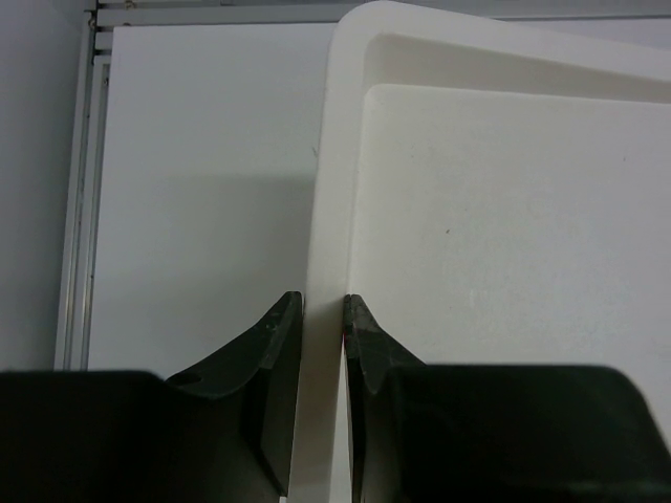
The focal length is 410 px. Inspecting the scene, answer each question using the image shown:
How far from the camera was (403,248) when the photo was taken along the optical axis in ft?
0.58

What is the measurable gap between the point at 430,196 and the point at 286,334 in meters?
0.10

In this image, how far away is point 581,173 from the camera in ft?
0.61

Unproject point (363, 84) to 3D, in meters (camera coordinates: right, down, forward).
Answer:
(0.011, -0.073, 0.172)

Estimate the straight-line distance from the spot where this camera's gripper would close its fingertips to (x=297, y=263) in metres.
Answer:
0.29

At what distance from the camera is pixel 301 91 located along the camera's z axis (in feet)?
1.53

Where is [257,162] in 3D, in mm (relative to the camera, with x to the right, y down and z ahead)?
(-90, -104, 454)

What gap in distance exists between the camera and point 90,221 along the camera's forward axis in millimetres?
455

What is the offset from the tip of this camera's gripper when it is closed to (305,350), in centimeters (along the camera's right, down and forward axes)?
(-0.6, 1.7, -0.1)

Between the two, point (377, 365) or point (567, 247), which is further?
point (567, 247)

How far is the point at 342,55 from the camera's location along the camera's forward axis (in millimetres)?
155

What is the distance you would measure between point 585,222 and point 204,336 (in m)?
0.36

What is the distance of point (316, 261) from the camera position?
151 mm

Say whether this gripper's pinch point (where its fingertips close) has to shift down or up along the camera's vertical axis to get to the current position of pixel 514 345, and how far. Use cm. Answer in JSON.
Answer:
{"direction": "down", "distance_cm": 2.2}

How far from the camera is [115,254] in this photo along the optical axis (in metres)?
0.44

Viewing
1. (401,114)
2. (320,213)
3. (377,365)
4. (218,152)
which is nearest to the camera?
(377,365)

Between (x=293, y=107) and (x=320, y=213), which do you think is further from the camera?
(x=293, y=107)

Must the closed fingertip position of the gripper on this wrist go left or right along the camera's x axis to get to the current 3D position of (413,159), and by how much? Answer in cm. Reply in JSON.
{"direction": "right", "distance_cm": 3.9}

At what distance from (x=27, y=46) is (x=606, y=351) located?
2.021ft

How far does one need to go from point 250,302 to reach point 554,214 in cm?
31.8

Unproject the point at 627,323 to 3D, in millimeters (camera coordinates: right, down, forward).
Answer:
(132, 30, 185)

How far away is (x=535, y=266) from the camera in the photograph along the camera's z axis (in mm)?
182

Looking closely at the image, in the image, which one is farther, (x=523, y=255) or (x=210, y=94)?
(x=210, y=94)

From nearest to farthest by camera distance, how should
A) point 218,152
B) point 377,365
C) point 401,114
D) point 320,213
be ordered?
point 377,365 < point 320,213 < point 401,114 < point 218,152

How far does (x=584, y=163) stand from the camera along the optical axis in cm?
18.7

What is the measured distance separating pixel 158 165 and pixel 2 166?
157 mm

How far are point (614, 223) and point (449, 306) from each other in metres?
0.09
